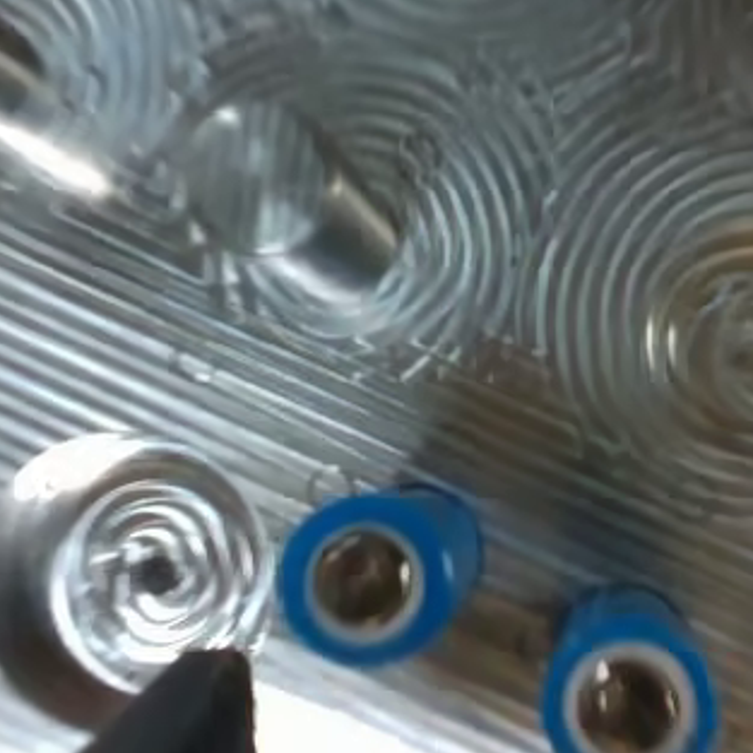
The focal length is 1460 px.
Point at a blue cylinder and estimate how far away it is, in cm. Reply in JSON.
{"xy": [383, 568], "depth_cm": 15.3}
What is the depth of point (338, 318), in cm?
19.7
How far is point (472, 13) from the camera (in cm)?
19.6
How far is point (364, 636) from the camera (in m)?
0.152
